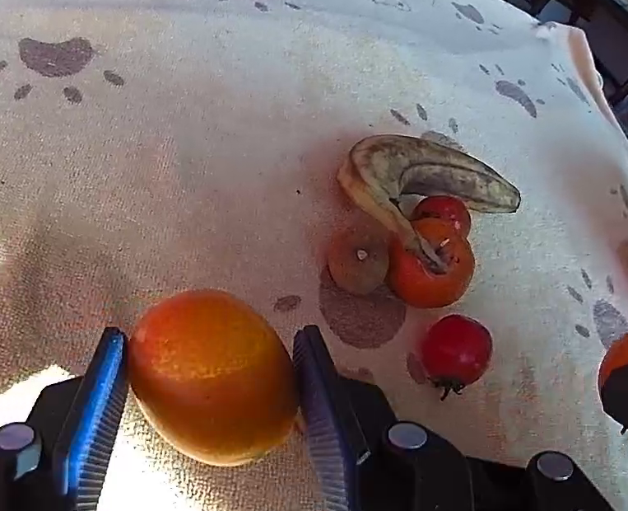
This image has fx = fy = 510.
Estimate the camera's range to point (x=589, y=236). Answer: 33.4 cm
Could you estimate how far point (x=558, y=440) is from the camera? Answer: 21.5 cm
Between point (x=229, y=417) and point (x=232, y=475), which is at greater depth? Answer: point (x=232, y=475)
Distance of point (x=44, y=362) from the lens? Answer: 14.2 cm
